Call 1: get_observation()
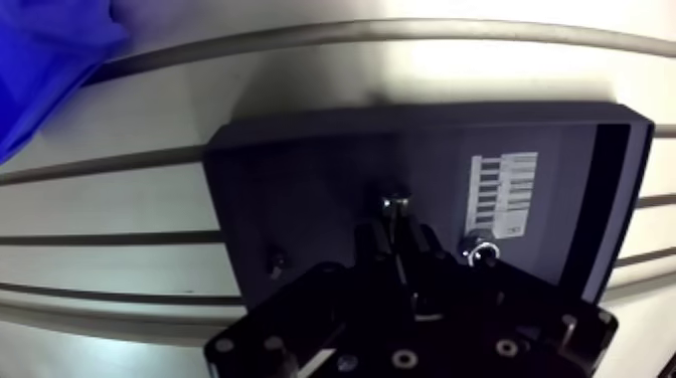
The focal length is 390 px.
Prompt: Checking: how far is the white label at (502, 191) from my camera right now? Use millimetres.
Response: 179

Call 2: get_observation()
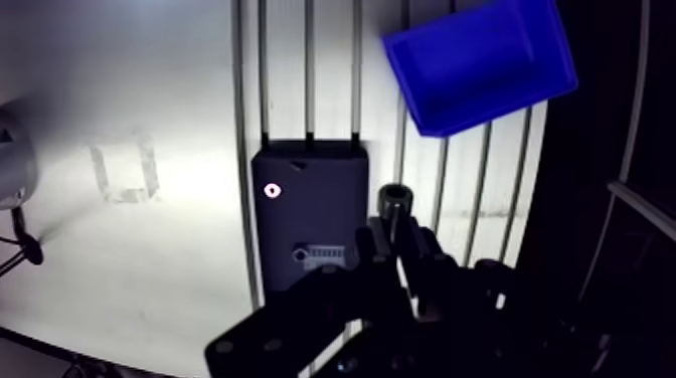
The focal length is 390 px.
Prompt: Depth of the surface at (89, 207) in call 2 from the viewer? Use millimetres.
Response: 464

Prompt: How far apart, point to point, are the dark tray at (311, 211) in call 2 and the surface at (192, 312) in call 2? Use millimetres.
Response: 243

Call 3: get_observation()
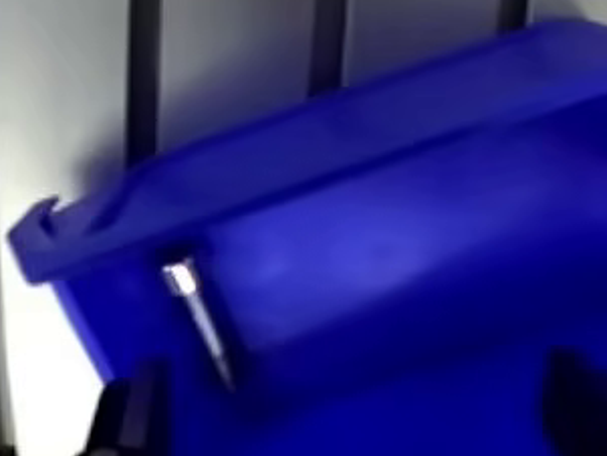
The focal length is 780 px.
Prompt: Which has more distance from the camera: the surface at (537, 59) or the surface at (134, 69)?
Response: surface at (134, 69)

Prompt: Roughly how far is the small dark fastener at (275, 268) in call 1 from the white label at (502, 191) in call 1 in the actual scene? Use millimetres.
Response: 123

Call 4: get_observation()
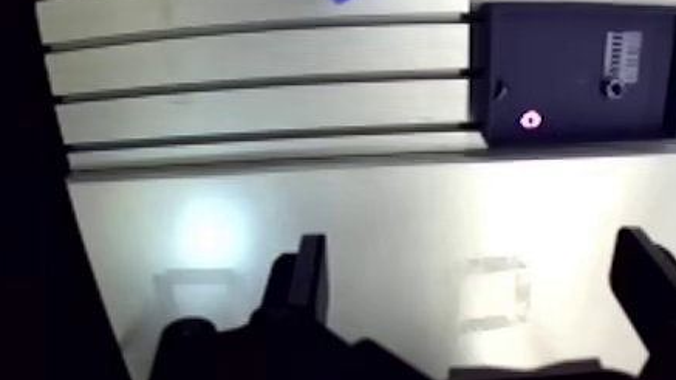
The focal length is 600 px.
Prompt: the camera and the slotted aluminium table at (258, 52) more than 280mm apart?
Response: Yes.

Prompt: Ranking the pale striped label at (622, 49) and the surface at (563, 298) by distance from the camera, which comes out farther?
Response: surface at (563, 298)

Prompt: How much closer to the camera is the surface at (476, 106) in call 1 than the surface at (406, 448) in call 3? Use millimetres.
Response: 48

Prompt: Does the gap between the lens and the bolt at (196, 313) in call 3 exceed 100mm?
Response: Yes.

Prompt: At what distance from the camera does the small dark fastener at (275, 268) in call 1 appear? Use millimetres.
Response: 199

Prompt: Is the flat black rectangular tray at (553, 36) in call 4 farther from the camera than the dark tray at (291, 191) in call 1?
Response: Yes.

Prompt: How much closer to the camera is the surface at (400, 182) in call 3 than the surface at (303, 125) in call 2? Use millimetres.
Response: 198

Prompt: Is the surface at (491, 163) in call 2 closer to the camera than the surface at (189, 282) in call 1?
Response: No.

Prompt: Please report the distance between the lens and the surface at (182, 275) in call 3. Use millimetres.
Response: 213

